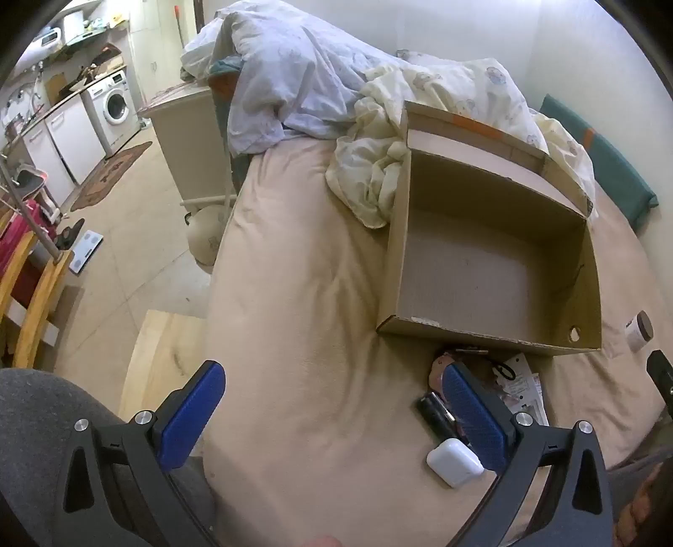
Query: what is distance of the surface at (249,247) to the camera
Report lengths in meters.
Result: 0.342
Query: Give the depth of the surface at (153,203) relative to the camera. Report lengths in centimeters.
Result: 110.3
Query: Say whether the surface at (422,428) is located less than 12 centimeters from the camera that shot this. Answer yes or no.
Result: no
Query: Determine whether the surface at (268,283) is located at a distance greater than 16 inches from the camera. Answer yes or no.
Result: no
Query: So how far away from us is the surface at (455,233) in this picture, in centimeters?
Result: 32.6
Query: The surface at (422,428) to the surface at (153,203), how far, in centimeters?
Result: 149.7
